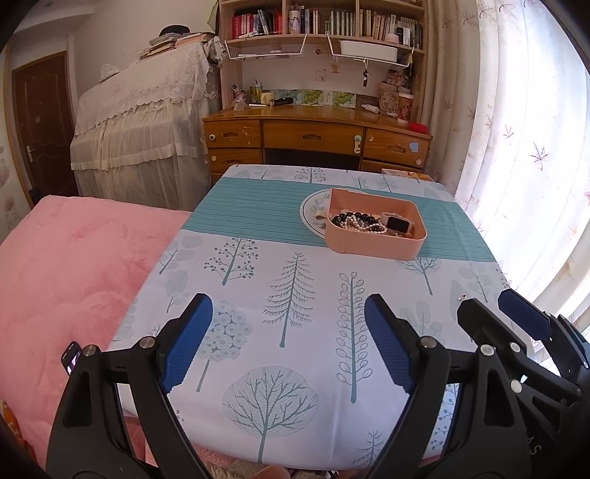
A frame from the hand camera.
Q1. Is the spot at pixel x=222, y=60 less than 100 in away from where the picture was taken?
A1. yes

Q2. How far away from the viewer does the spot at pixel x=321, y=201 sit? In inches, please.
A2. roughly 19.4 in

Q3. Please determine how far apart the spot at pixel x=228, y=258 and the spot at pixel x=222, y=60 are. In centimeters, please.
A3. roughly 127.6 cm

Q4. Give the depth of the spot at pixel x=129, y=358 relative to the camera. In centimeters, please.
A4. roughly 5.9 cm

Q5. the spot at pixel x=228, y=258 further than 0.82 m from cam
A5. no

